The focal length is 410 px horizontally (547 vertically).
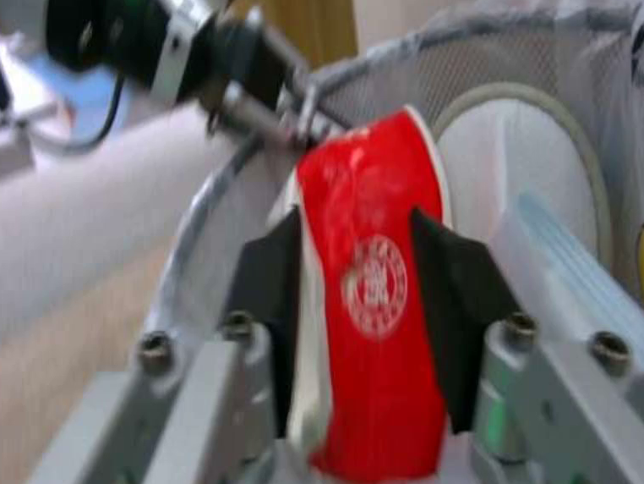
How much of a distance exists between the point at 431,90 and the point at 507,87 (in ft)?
0.143

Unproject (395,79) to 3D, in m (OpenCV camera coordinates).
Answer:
(0.046, -0.076, 0.257)

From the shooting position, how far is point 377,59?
10.22 inches

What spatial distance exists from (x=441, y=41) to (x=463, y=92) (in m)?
0.026

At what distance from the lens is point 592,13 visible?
7.69 inches

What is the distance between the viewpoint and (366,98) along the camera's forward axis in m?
0.262

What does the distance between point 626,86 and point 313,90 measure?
0.156m

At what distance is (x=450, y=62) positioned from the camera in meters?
0.243

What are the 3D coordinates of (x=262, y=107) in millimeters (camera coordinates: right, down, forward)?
(-33, -55, 226)

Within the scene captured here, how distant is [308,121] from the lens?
236 mm

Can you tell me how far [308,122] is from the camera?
23.6 cm

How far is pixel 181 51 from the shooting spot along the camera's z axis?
0.688 ft

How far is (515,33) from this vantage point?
0.729ft

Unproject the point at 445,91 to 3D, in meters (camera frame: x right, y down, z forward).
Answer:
(0.075, -0.068, 0.248)

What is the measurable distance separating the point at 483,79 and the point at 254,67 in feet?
0.428

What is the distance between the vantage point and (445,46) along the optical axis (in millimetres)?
243

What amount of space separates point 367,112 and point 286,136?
60 mm
